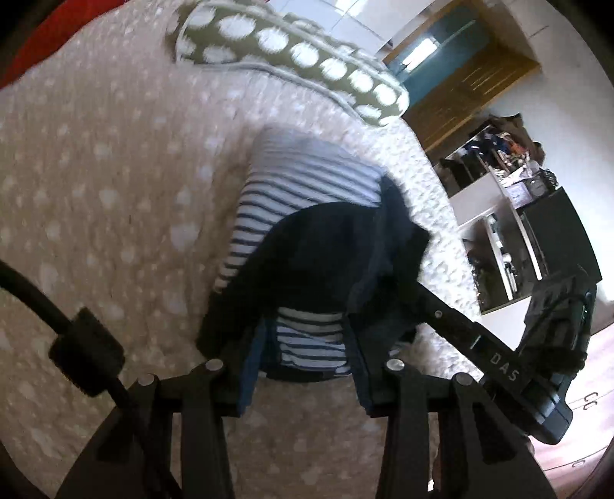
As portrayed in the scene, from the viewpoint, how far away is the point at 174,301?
0.110 m

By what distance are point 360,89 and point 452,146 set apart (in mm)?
2151

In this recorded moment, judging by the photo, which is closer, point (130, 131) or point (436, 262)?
point (130, 131)

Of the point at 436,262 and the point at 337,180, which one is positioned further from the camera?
the point at 436,262

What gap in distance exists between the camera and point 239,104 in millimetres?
204

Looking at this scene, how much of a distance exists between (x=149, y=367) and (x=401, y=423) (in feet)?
0.369

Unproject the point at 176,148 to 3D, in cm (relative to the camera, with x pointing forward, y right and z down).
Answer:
(14.8, -9.9, -8.4)

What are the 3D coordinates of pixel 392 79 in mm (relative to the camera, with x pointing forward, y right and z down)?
(292, 145, -299)

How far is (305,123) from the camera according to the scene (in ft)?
0.839

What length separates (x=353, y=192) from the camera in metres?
0.128

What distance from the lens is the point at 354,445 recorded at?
0.430 ft

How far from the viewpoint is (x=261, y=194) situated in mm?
116

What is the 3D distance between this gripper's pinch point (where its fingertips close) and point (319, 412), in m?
0.067

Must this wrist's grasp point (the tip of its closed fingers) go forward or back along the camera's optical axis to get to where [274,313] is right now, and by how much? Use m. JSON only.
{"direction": "back", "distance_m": 0.025}

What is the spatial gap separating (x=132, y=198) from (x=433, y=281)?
0.311 meters

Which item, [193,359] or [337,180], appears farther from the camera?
[337,180]

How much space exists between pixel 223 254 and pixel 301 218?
55 mm

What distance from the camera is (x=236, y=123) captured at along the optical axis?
0.190 meters

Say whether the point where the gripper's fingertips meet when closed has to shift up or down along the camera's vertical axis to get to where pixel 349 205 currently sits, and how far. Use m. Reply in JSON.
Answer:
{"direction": "up", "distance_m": 0.063}

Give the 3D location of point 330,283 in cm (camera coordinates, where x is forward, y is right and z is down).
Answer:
(11.4, 1.2, 1.2)

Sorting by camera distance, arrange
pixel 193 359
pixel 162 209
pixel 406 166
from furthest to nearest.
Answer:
pixel 406 166 → pixel 162 209 → pixel 193 359

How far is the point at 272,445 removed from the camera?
0.105m

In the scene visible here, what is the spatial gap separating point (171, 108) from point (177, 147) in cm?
6.1

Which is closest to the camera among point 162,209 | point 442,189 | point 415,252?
point 162,209

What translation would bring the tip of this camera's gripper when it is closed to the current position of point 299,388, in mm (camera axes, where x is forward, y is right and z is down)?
(1, -3, 46)

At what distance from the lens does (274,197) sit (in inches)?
4.56

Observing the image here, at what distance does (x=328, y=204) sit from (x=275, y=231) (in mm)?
32
